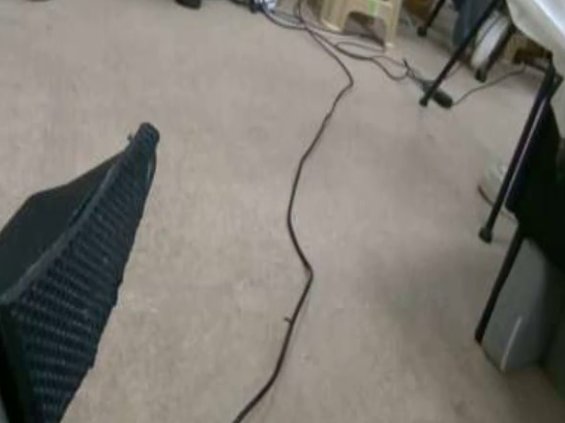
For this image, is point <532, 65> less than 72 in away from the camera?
no
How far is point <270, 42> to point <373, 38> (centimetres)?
69.5 cm
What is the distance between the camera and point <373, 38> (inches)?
83.9 in
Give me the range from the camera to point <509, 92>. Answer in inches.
87.9 in
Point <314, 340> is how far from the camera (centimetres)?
68.5 cm
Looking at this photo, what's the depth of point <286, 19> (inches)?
74.8 in
